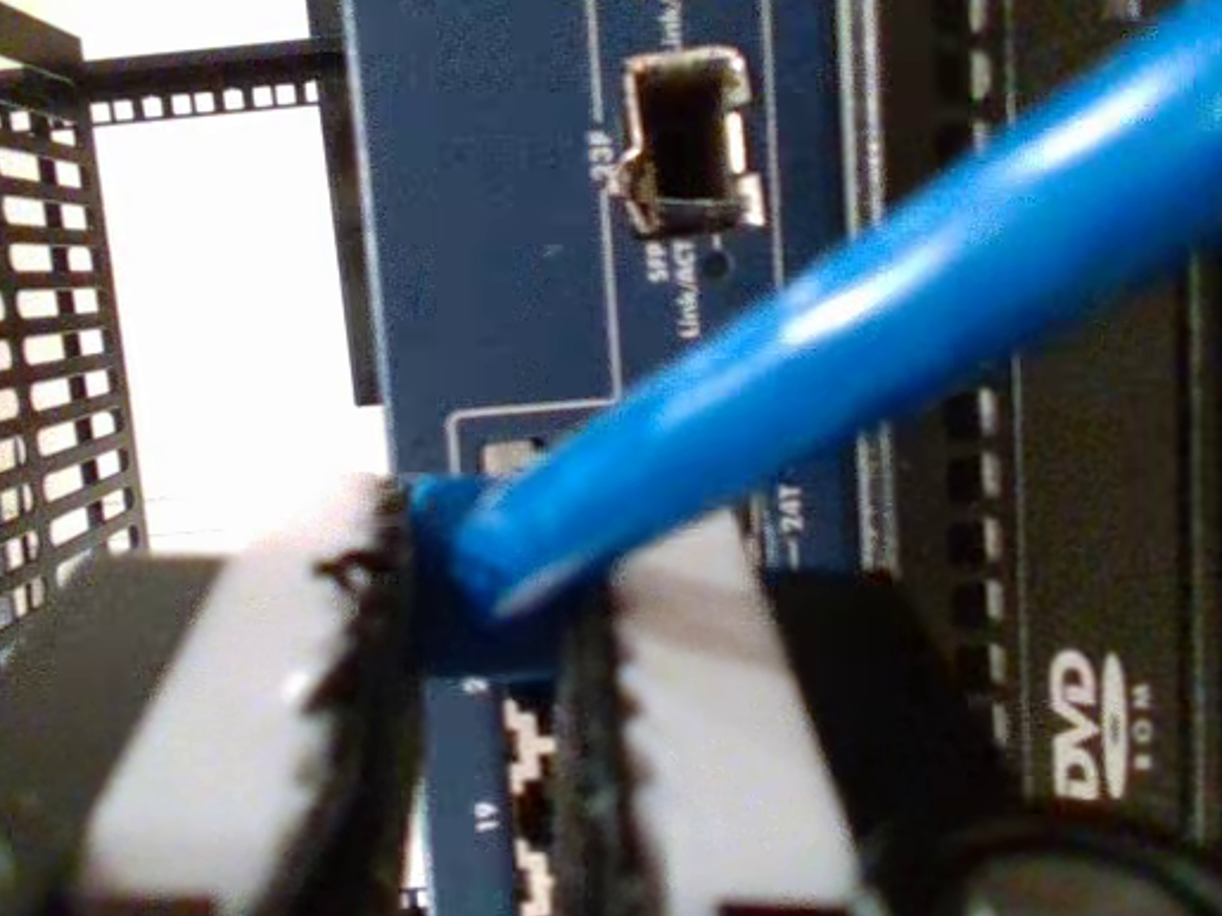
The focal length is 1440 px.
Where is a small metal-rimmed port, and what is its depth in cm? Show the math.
Location: (684, 179)
Edge pixels: (673, 52), (693, 234)
Span in pixels = √((693 − 673)² + (234 − 52)²) = 183 px
Actual span ≈ 1.6 cm
Depth = focal length × actual span / span in pixels = 1440 × 1.6 / 183 = 12.6 cm
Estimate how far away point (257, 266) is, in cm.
209.6
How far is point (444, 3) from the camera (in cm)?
12.9
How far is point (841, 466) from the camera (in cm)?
13.6
